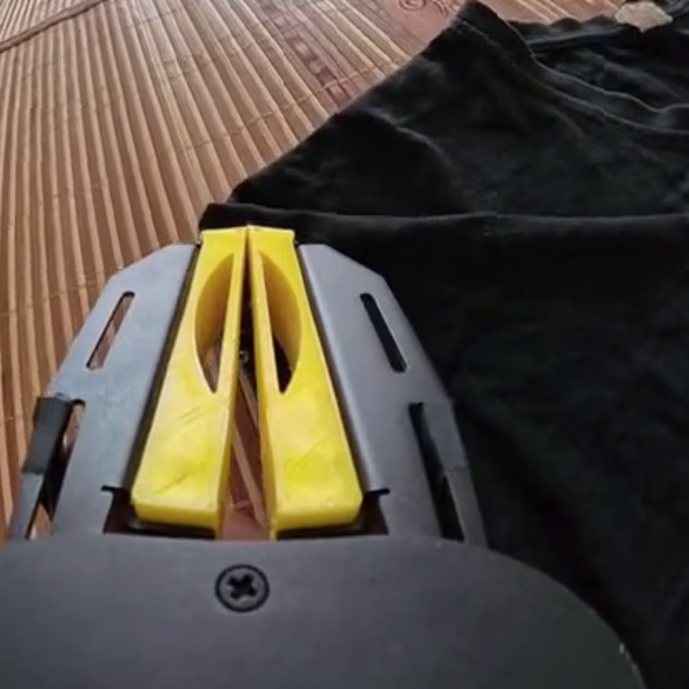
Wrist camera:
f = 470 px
**Question:** What distance separates point (496, 102) from the camera?
**Answer:** Depth: 0.282 m.

**Question:** Which is nearer to us in this shot, point (491, 232) or point (451, 30)?
**Answer:** It's point (491, 232).

**Question:** Which is further off, point (35, 122) or point (494, 97)?
**Answer:** I think point (35, 122).

